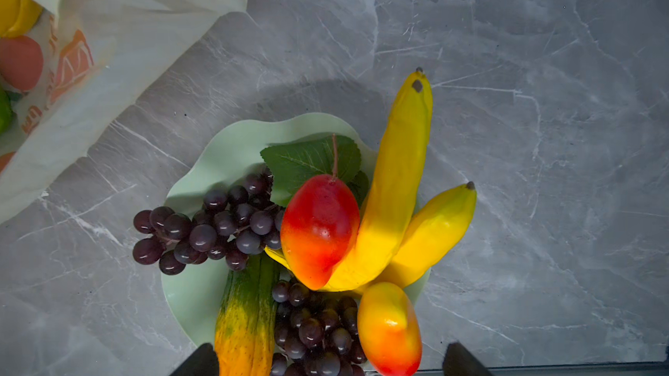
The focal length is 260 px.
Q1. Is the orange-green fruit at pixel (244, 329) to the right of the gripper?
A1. No.

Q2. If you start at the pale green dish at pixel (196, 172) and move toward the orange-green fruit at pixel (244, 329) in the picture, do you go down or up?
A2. down

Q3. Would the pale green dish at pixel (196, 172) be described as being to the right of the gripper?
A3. No.

